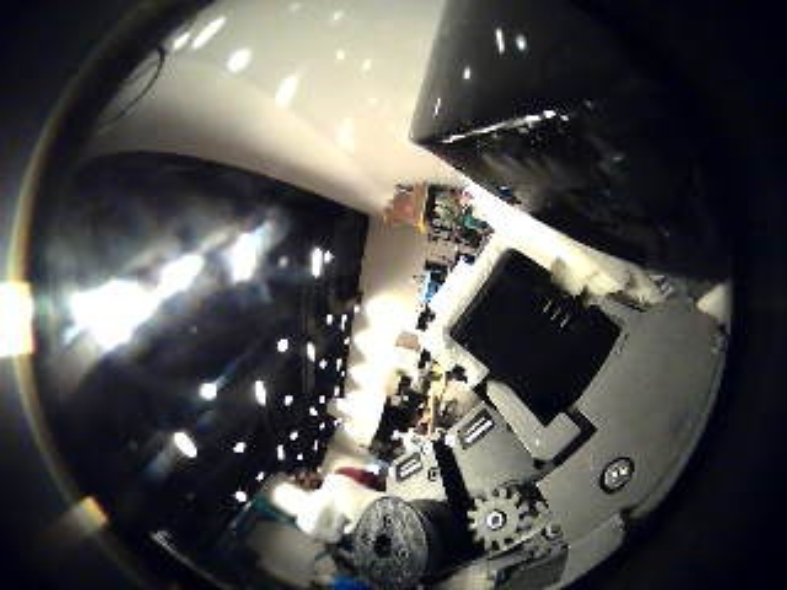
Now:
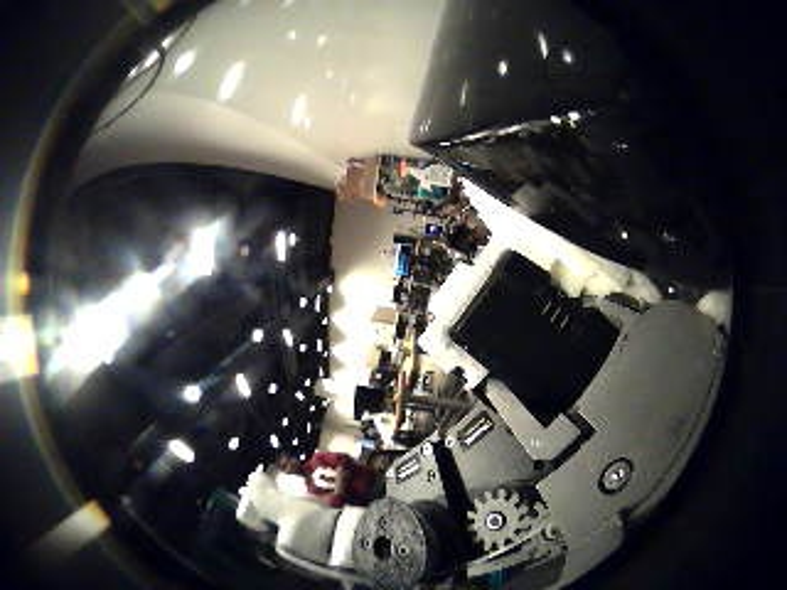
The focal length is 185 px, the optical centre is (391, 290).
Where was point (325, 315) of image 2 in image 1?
[348, 335]
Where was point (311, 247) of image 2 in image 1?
[345, 267]
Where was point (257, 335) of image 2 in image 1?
[281, 345]
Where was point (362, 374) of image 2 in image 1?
[377, 398]
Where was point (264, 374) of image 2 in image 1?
[280, 387]
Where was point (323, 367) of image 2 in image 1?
[339, 386]
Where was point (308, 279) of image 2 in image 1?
[337, 297]
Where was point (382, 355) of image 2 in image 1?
[402, 379]
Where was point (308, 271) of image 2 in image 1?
[338, 290]
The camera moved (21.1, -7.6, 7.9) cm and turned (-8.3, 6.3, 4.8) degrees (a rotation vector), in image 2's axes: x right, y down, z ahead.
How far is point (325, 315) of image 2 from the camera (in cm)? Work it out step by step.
Same point in image 1: (348, 335)
Lens distortion: small
With the camera's turn undone = (348, 335) rotated by (8.3, -6.3, -4.8) degrees = (330, 313)
Parallax in x = 330 − 325 = 5 px, too small to triangulate
Estimated depth ≈ 644.9 cm
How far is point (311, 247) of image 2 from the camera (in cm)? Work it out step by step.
Same point in image 1: (345, 267)
Lens distortion: small
With the camera's turn undone = (345, 267) rotated by (8.3, -6.3, -4.8) degrees = (318, 243)
Parallax in x = 318 − 311 = 7 px, too small to triangulate
Estimated depth ≈ 508.0 cm
